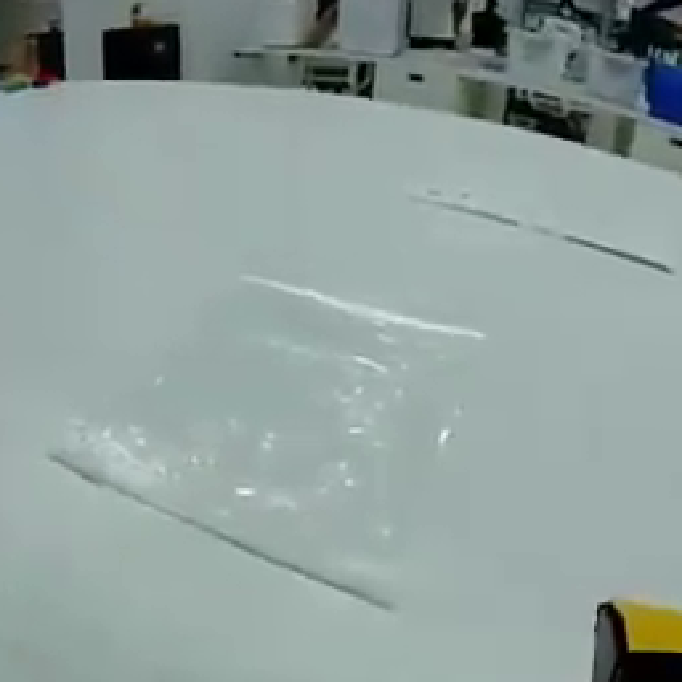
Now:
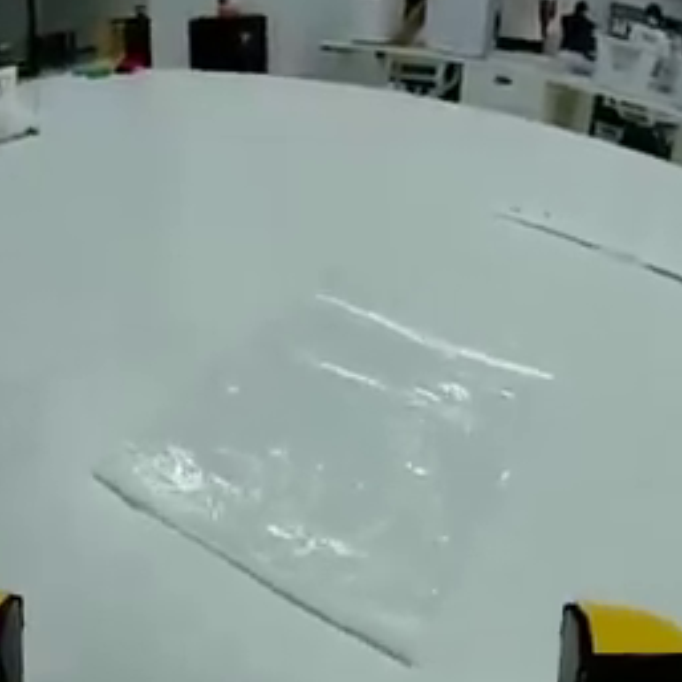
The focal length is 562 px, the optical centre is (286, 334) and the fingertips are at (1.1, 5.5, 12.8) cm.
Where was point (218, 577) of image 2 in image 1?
[182, 538]
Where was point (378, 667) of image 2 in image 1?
[351, 613]
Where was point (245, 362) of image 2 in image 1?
[184, 344]
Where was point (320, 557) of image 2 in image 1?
[279, 514]
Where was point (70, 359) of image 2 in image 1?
[15, 352]
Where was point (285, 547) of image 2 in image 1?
[244, 508]
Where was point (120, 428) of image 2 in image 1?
[68, 411]
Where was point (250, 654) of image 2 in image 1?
[224, 611]
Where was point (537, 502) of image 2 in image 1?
[482, 453]
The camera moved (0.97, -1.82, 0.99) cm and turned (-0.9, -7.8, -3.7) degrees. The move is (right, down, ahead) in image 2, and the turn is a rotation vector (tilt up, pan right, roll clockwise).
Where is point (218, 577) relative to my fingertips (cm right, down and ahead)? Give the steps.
In image 1: (182, 538)
Lens distortion: too large to triangulate
Depth ≈ 20.9 cm
Right of the camera ≈ -2.7 cm
Down from the camera ≈ 9.7 cm
Offset = (right, down, depth) − fingertips = (-2.7, 9.7, 20.9) − (1.1, 5.5, 12.8) = (-3.8, 4.2, 8.1) cm
Between the fingers? no
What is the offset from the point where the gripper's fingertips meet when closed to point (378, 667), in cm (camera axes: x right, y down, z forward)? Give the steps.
In image 1: (351, 613)
Lens distortion: too large to triangulate
Depth ≈ 17.5 cm
Right of the camera ≈ 3.3 cm
Down from the camera ≈ 12.0 cm
Offset = (right, down, depth) − fingertips = (3.3, 12.0, 17.5) − (1.1, 5.5, 12.8) = (2.2, 6.5, 4.7) cm
Between the fingers? no
